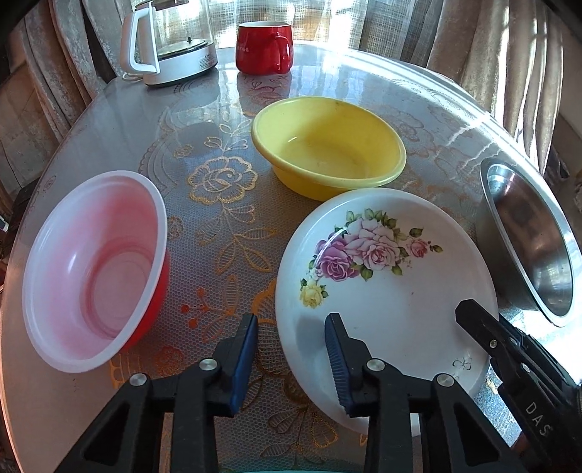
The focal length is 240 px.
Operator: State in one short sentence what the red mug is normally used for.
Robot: It is used for drinking beverages such as tea or coffee.
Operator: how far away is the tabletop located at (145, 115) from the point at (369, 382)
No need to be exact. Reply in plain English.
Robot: The Euclidean distance from the point at (369, 382) to the tabletop located at (145, 115) measures 35 cm.
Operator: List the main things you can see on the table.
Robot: Pink bowl, yellow bowl, floral plate, metal bowl, red mug, kettle
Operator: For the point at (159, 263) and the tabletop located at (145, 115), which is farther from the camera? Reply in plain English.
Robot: Seen from the camera, of the point at (159, 263) and the tabletop located at (145, 115) the further one is the tabletop located at (145, 115).
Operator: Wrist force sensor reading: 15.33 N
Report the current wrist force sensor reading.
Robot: 15.33 N
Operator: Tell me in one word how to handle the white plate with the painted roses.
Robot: Gently
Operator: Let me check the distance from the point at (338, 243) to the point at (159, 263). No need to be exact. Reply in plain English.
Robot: In the real scene, the point at (338, 243) and the point at (159, 263) are separated by 10 cm, point to point.
